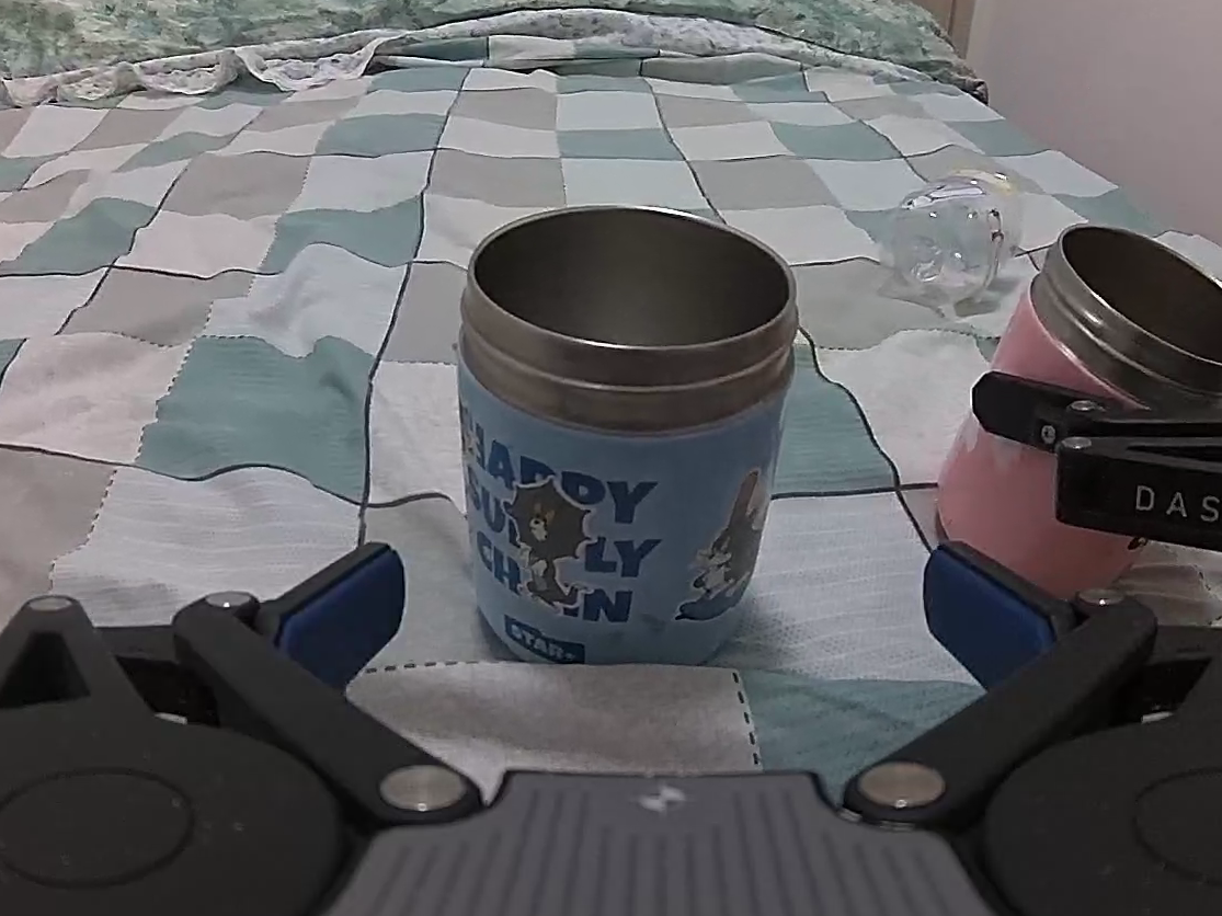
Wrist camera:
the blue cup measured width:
73 mm
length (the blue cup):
118 mm
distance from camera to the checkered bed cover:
345 mm
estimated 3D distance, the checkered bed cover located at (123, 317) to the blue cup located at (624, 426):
326 mm
